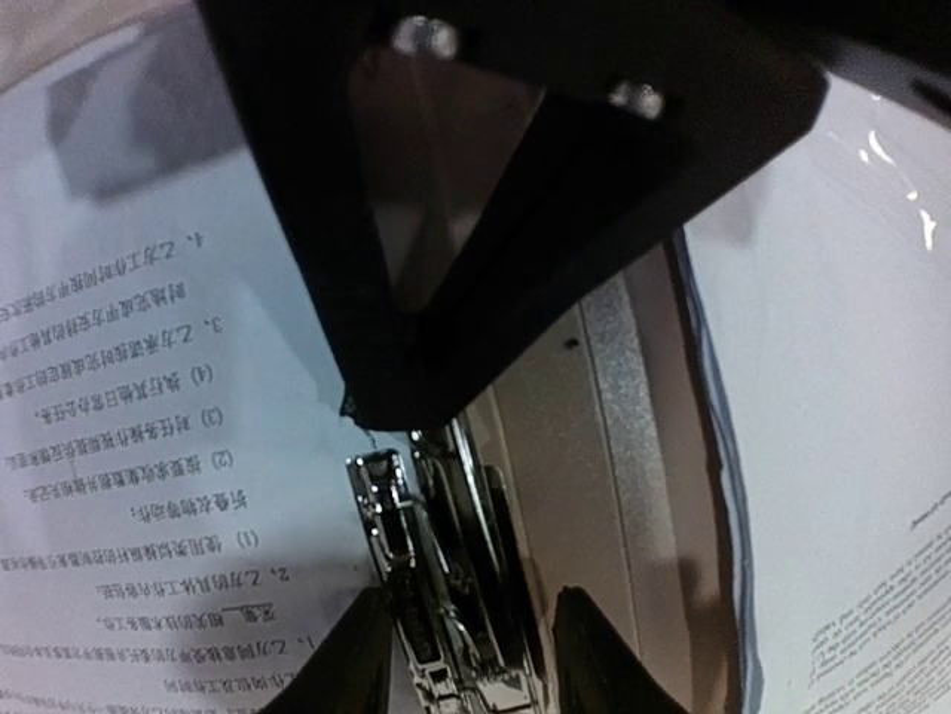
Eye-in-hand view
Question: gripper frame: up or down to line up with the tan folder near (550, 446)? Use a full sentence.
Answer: For pointing at the tan folder near (550, 446), the required vertical shift in the tool frame is up.

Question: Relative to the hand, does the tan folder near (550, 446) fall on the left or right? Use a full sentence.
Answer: Measured against the claw, the tan folder near (550, 446) lies right.

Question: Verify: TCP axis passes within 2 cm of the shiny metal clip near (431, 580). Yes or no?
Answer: yes

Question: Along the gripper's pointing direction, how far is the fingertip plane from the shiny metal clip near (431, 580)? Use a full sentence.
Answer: Projected onto the approach axis, the distance from the fingertips to the shiny metal clip near (431, 580) comes to 0.5 cm.

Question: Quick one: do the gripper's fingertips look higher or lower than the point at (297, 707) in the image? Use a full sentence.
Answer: In the image, the gripper's fingertips appear higher than the point at (297, 707).

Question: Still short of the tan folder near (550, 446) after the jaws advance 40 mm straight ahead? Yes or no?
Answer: no

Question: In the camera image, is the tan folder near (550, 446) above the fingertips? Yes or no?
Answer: Yes.

